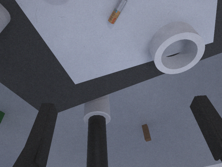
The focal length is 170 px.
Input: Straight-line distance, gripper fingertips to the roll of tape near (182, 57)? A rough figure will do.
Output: 33 centimetres
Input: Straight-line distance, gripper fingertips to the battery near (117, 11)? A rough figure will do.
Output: 25 centimetres
